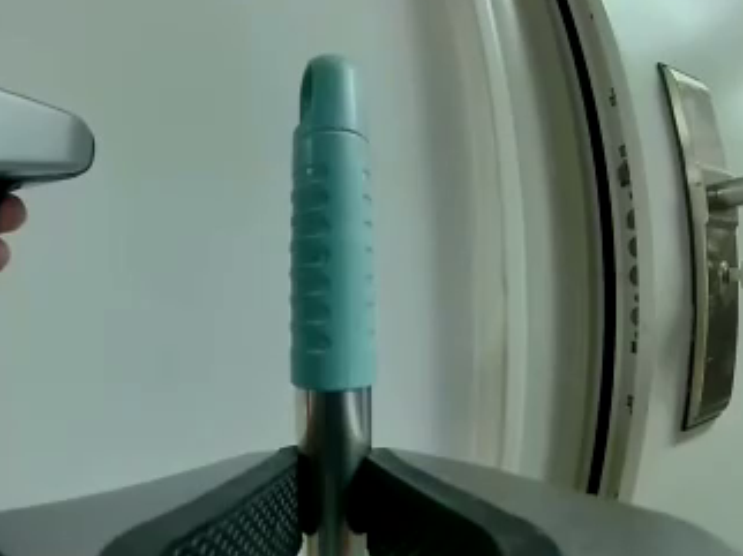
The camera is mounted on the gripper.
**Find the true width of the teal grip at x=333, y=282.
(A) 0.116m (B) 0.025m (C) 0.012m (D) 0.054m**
B

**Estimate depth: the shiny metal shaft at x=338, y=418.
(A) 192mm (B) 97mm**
B

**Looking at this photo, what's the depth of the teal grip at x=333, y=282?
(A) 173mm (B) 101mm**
B

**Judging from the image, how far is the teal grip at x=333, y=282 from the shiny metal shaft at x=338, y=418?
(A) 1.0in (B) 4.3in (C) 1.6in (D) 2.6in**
C

